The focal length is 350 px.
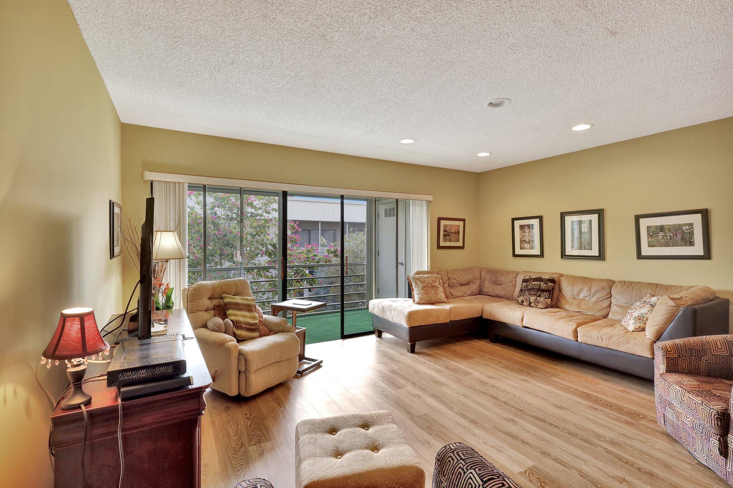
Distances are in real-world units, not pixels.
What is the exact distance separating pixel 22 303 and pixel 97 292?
4.38 feet

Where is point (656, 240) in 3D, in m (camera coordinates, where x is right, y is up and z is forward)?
(3.29, 0.04, 3.98)

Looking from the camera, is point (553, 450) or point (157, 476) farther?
point (553, 450)

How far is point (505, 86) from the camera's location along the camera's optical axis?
271cm

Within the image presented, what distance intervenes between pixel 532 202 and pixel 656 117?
208 cm

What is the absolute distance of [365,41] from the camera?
2.08 metres

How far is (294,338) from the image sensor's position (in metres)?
3.45

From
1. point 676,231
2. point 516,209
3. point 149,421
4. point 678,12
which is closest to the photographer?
point 149,421

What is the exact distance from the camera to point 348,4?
5.74 ft

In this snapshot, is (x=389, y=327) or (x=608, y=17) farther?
(x=389, y=327)

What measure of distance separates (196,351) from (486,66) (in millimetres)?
2558

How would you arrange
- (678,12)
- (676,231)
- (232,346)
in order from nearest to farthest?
1. (678,12)
2. (232,346)
3. (676,231)

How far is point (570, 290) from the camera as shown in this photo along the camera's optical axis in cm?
463

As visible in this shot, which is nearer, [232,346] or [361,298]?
[232,346]

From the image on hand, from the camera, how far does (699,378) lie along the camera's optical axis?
93.7 inches

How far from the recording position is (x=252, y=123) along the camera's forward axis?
142 inches

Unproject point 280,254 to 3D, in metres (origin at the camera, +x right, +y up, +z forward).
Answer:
(-1.12, -0.13, 4.58)

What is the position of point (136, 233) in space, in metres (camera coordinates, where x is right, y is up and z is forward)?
(-2.41, 0.11, 3.69)

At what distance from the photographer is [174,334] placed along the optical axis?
215 centimetres

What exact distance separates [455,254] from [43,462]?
5.52 m

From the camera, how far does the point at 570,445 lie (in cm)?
239

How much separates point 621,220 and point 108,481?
5.21m

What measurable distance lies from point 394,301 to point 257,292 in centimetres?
190
